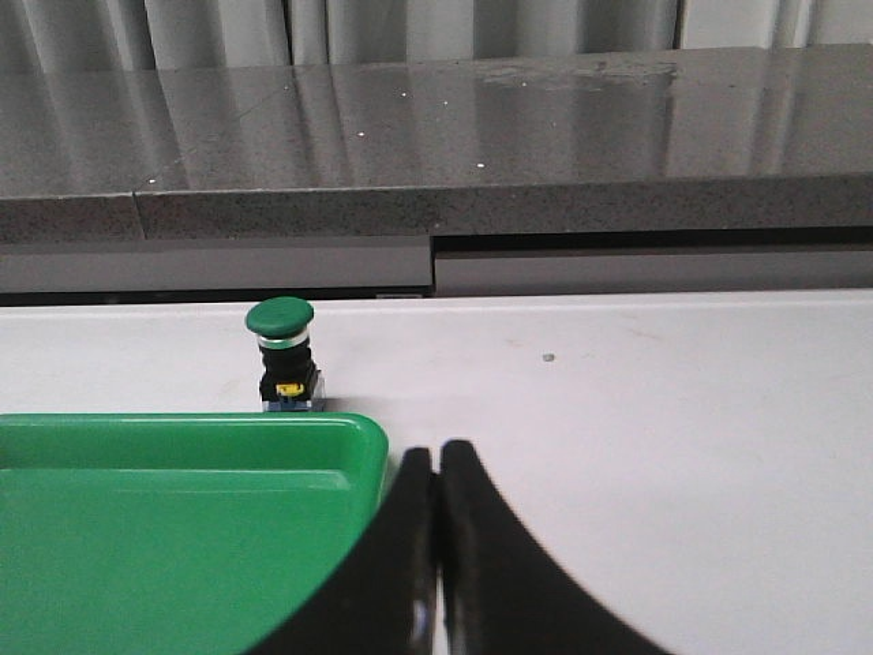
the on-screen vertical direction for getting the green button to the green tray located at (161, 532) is down
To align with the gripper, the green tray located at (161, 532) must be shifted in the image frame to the right.
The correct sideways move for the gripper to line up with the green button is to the left.
